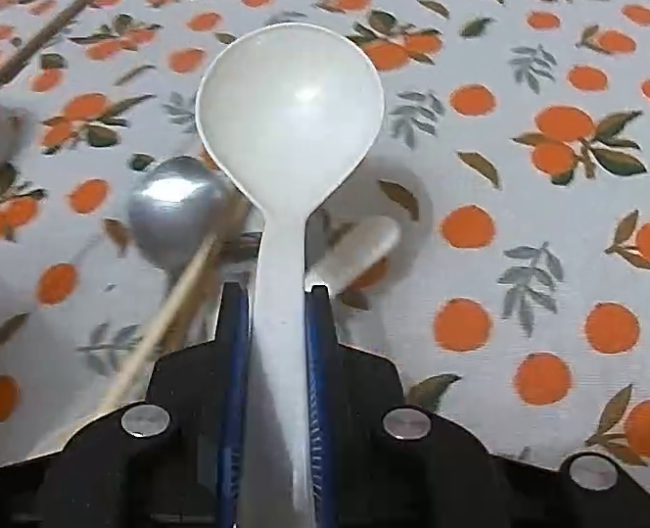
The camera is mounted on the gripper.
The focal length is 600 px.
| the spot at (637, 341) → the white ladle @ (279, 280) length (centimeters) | 14 |
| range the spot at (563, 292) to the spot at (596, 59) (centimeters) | 14 |
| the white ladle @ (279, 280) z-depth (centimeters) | 13 |
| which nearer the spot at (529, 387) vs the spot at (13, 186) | spot at (529, 387) |
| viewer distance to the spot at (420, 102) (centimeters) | 27 |
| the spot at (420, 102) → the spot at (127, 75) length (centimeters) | 17 |
